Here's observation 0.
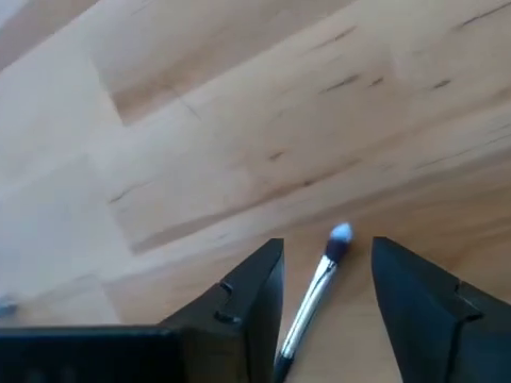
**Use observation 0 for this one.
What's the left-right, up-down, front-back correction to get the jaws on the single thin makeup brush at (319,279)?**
0.4 cm left, 1.6 cm down, 0.7 cm forward

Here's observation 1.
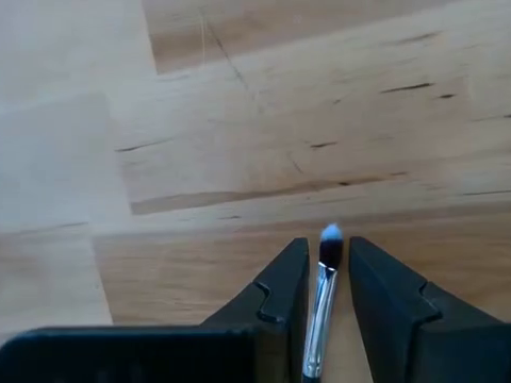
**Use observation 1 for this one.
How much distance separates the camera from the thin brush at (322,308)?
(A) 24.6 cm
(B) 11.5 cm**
(B)

